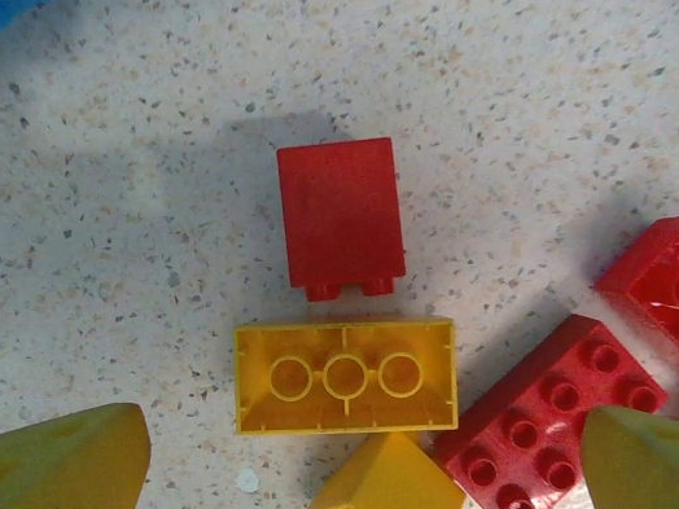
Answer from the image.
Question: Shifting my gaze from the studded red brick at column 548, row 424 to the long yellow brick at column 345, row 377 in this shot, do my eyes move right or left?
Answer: left

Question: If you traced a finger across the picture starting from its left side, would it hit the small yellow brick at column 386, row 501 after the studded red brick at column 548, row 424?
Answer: no

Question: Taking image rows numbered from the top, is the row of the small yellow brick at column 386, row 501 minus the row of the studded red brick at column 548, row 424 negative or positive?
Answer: positive

